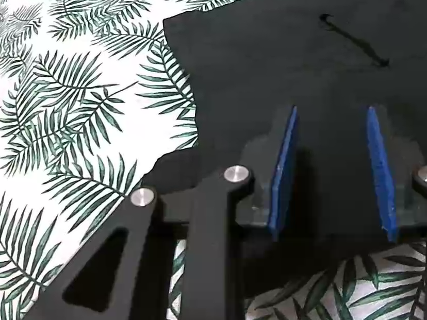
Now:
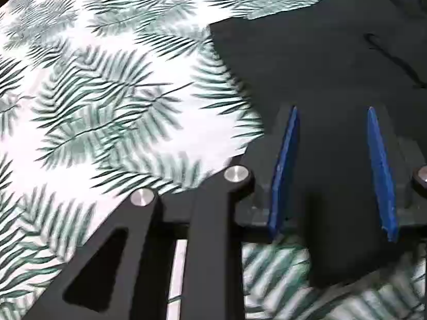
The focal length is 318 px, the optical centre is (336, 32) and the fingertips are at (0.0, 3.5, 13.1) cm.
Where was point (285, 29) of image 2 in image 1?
[238, 18]
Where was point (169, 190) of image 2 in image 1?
[107, 194]
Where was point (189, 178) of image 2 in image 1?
[124, 182]
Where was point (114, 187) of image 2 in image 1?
[60, 192]
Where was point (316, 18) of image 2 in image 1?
[269, 3]
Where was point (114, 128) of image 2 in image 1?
[65, 132]
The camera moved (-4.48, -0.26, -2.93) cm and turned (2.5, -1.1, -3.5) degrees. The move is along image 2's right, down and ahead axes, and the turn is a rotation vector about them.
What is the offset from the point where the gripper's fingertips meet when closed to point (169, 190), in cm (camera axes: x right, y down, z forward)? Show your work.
In image 1: (107, 194)
Lens distortion: too large to triangulate
Depth ≈ 18.4 cm
Right of the camera ≈ -11.9 cm
Down from the camera ≈ 11.3 cm
From the fingertips = (right, down, depth) − fingertips = (-11.9, 11.3, 18.4) − (0.0, 3.5, 13.1) = (-11.9, 7.8, 5.3) cm
Between the fingers? no
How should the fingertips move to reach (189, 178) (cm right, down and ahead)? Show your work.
In image 1: (124, 182)
Lens distortion: too large to triangulate
Depth ≈ 19.8 cm
Right of the camera ≈ -10.8 cm
Down from the camera ≈ 10.7 cm
From the fingertips = (right, down, depth) − fingertips = (-10.8, 10.7, 19.8) − (0.0, 3.5, 13.1) = (-10.8, 7.2, 6.7) cm
Between the fingers? no
